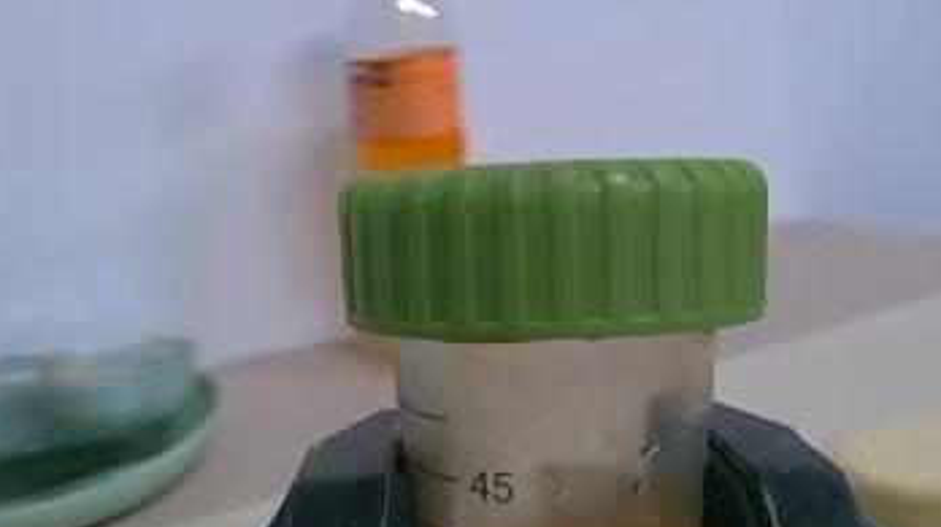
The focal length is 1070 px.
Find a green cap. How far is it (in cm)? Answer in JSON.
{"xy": [552, 249], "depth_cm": 7.3}
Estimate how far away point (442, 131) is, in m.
0.587
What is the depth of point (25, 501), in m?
0.459
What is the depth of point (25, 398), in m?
0.467
